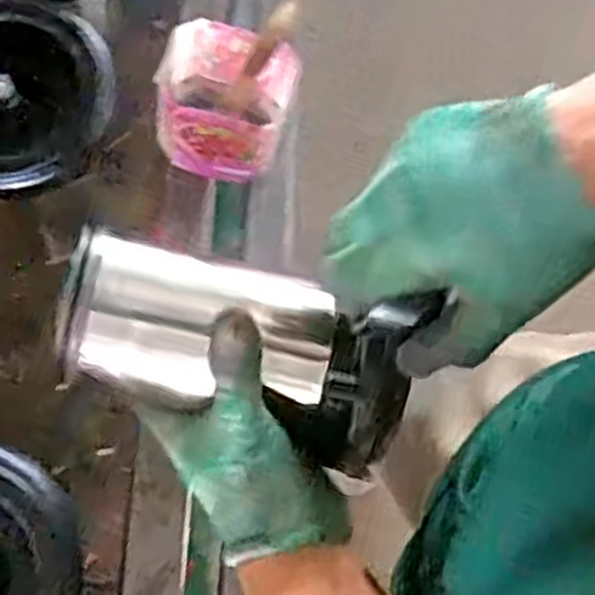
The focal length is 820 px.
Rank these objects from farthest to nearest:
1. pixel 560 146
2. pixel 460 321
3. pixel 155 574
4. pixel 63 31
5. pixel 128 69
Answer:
pixel 128 69 > pixel 155 574 > pixel 63 31 > pixel 460 321 > pixel 560 146

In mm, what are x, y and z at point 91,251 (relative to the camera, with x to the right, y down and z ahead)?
(-115, -26, 448)

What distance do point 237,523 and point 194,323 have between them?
107 millimetres

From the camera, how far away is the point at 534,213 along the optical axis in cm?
35.4

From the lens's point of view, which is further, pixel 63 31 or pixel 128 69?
pixel 128 69

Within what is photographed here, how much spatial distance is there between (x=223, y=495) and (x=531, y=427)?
0.549 feet

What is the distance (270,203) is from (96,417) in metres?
0.213

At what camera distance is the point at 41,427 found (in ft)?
1.827

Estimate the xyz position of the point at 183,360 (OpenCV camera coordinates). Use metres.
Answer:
(-0.064, 0.034, 0.450)

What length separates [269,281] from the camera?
18.62 inches

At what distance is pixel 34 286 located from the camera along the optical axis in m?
0.574

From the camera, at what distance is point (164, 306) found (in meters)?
0.454

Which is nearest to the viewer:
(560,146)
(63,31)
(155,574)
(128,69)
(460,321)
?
(560,146)

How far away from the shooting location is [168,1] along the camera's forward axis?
0.630m

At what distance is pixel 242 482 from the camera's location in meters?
0.427

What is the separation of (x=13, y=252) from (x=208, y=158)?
15.7 cm

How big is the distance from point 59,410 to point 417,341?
0.922 feet

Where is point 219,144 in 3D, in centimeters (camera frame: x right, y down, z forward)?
(-5.5, -10.7, 56.3)

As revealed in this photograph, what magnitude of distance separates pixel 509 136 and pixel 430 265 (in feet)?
0.208

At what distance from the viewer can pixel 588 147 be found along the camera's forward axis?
0.345 meters

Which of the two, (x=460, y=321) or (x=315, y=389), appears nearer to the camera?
(x=460, y=321)

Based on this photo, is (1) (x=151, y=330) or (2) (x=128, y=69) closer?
(1) (x=151, y=330)

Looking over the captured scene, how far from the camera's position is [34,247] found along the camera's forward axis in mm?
578
